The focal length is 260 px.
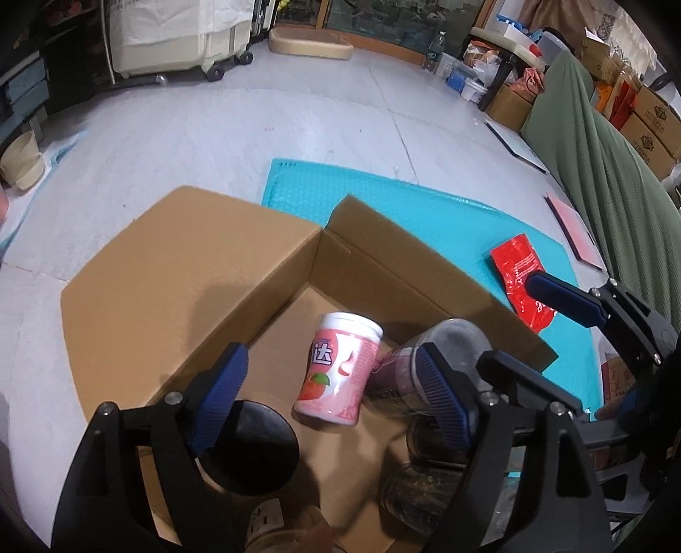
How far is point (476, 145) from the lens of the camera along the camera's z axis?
2.037ft

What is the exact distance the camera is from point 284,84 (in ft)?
1.884

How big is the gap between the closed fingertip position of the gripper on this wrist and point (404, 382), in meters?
0.052

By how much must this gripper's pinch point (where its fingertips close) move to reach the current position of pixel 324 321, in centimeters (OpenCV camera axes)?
(-0.6, 0.3, 6.8)

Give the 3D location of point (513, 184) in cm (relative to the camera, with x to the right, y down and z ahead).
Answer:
(48.6, -23.5, 55.1)

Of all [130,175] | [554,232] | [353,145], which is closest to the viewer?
[130,175]

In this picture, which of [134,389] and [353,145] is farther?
[353,145]

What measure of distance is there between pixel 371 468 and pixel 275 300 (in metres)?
0.168

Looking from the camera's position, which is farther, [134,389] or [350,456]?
[350,456]

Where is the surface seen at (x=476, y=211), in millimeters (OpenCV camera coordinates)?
(251, -105, 399)

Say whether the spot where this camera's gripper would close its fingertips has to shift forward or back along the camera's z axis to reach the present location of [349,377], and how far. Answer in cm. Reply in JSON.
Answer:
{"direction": "forward", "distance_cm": 4.1}

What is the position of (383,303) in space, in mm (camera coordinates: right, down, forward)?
(43, 26, 215)

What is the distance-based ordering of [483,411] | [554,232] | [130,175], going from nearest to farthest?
[483,411]
[130,175]
[554,232]

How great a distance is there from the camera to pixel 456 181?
461 millimetres

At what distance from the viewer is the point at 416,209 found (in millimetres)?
360

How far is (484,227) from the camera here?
382mm

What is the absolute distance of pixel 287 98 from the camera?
0.519m

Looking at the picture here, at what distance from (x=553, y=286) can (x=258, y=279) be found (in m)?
0.177

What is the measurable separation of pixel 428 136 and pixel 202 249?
586 millimetres

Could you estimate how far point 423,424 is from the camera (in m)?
0.188

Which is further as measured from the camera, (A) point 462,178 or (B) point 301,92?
(B) point 301,92

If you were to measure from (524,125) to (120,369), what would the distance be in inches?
60.15

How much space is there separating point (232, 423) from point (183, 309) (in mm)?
78

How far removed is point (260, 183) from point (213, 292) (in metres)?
0.229

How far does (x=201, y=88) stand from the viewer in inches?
20.00

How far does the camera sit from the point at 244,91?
0.515 metres

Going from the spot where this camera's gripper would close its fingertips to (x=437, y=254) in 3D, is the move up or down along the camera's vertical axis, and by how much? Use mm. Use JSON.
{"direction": "up", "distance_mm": 46}
